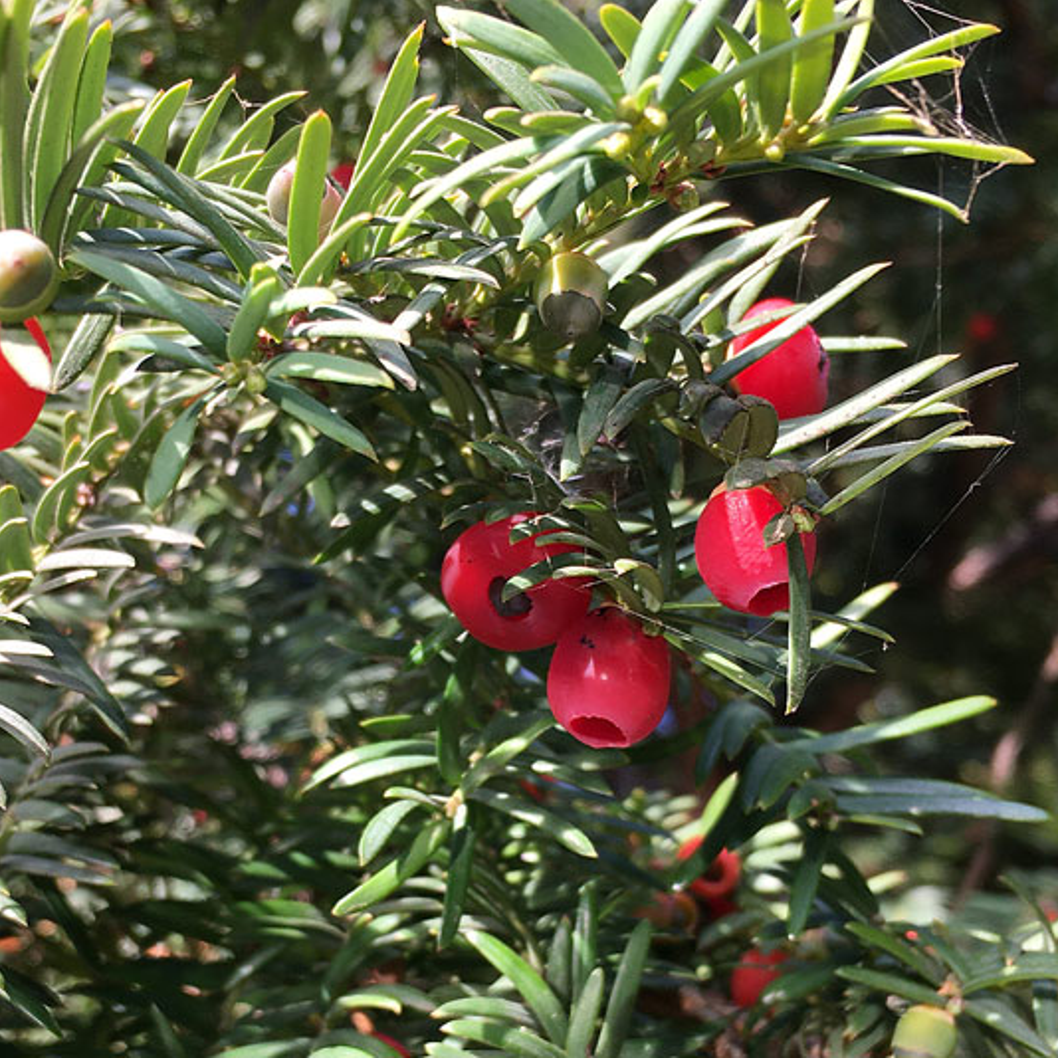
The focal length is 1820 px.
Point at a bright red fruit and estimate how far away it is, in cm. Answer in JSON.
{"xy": [490, 577], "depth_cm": 15.2}
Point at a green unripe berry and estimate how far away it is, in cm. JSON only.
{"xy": [12, 276], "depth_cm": 13.0}
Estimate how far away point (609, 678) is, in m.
0.149
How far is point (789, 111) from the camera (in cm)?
14.3
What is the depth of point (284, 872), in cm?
18.4
